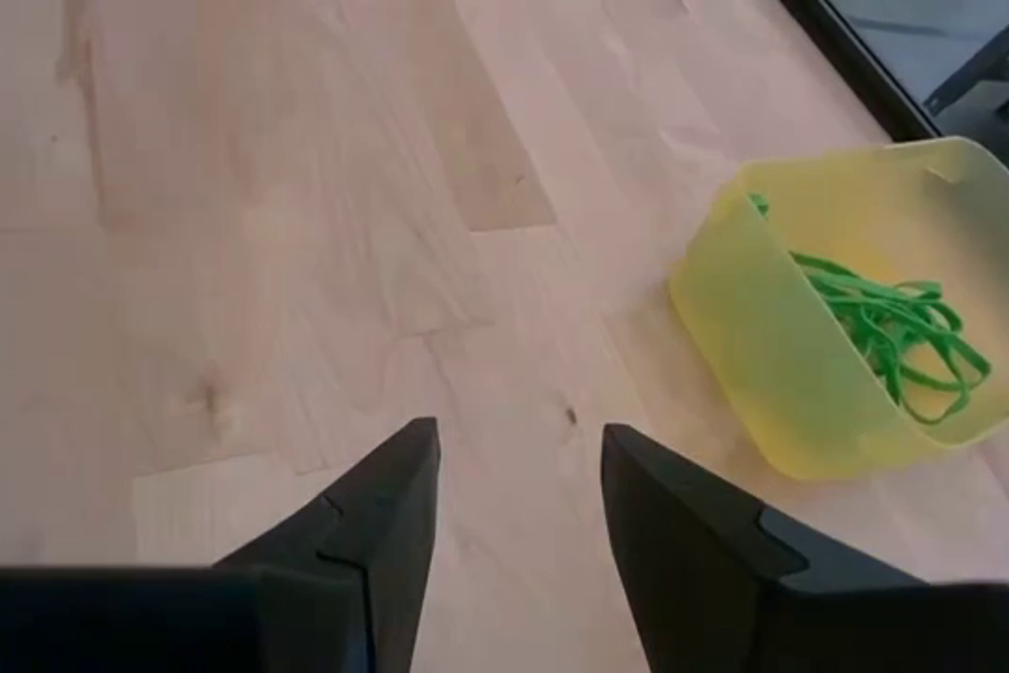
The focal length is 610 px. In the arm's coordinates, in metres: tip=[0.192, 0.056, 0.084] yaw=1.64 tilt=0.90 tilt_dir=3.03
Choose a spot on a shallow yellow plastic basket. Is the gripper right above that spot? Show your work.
Shallow yellow plastic basket: pixel (916, 212)
Spot straight below the gripper: (430, 550)
Offset right in the picture ≈ 0.267 m
Offset up in the picture ≈ 0.194 m
Picture right, in the arm's axes = (cos(yaw), sin(yaw)) = (cos(1.64), sin(1.64)) = (-0.069, 0.998)
Picture up, in the arm's axes = (-sin(yaw), cos(yaw)) = (-0.998, -0.069)
Move = offset right × picture right + offset up × picture up = 0.267 × (-0.069, 0.998) + 0.194 × (-0.998, -0.069) = (-0.212, 0.253) m
Goal = tip + move = (0.192, 0.056) + (-0.212, 0.253) = (-0.020, 0.309) m
Length of the move = √((-0.212)² + 0.253²) = 0.330 m
Lined up (within 0.02 m)? 0.330 ≥ 0.02, so no
